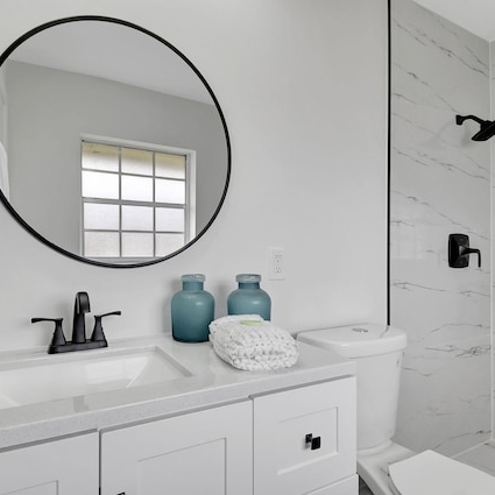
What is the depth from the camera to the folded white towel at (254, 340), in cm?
91.6
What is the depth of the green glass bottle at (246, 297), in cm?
121.1
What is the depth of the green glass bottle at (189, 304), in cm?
114.9
